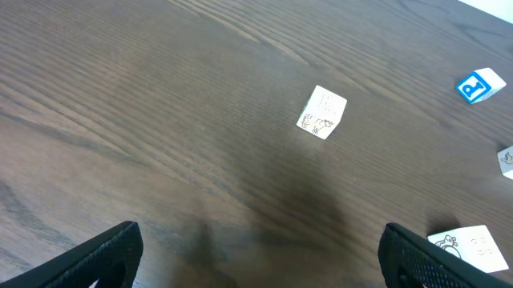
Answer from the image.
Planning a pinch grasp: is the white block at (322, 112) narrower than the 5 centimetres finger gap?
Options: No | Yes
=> Yes
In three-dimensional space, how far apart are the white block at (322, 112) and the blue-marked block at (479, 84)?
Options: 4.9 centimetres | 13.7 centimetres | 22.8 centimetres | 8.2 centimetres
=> 22.8 centimetres
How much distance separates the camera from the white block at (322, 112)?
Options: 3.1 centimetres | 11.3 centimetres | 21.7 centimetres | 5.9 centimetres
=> 21.7 centimetres
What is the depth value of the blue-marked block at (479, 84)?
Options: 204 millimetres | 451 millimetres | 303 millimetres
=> 303 millimetres
